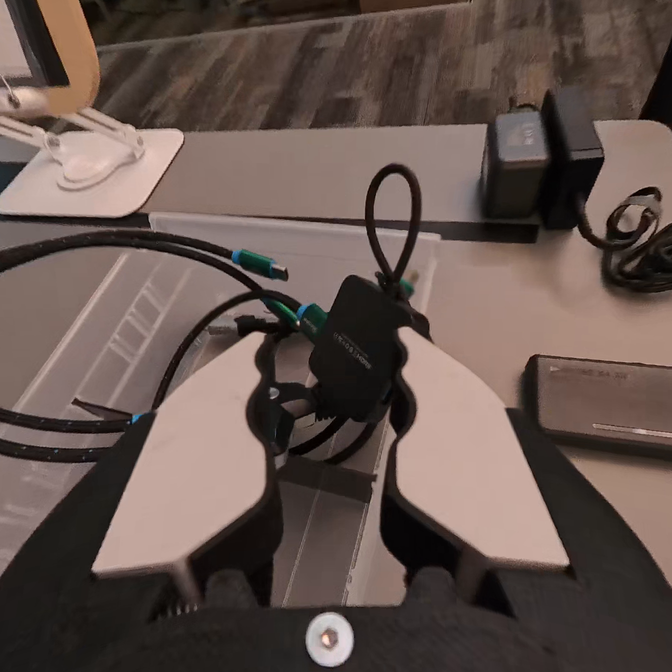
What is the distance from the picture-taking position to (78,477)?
25.9 cm

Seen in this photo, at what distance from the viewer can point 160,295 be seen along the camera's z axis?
0.311 meters

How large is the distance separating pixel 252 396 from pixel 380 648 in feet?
0.200

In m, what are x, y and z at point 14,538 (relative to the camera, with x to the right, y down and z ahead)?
(-0.183, 0.117, 0.223)

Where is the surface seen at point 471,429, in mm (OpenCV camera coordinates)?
(30, 21, 86)

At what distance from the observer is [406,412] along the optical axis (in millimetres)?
97

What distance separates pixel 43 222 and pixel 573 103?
581 millimetres

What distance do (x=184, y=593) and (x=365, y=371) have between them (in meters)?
0.141

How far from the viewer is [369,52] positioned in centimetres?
212.8

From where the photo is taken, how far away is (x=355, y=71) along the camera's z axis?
2048 millimetres

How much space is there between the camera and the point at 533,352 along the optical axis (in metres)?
0.303

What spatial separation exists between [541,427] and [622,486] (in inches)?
2.33

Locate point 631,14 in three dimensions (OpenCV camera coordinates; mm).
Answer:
(1320, -1425, 1892)

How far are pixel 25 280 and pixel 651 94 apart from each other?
0.766 metres

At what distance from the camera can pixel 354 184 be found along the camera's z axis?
0.445m

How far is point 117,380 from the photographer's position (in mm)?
280

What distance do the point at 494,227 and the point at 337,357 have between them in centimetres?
24.9

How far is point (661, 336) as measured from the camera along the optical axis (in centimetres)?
29.3

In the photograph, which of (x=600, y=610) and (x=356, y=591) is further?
(x=356, y=591)
